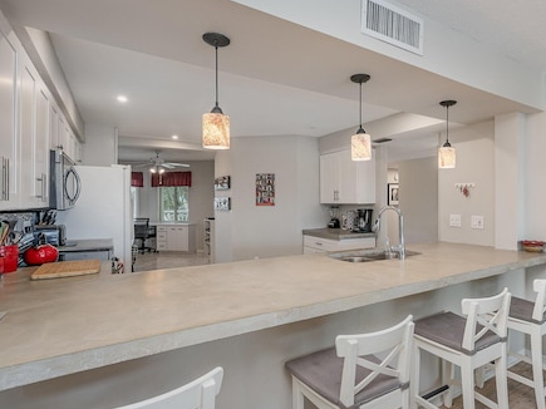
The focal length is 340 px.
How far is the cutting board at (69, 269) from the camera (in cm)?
182.6
